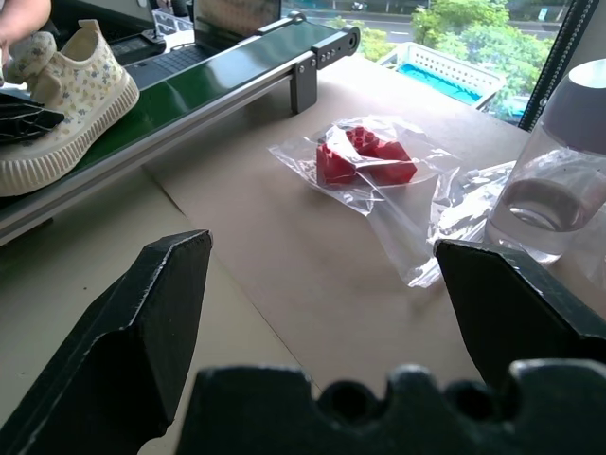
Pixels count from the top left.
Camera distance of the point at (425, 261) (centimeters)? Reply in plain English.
About 29.2 cm from the camera.
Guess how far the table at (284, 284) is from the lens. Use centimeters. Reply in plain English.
28.9 cm from the camera.
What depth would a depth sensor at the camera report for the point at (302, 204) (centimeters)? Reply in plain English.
35.5 cm from the camera.
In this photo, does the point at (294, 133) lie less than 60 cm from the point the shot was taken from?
Yes.
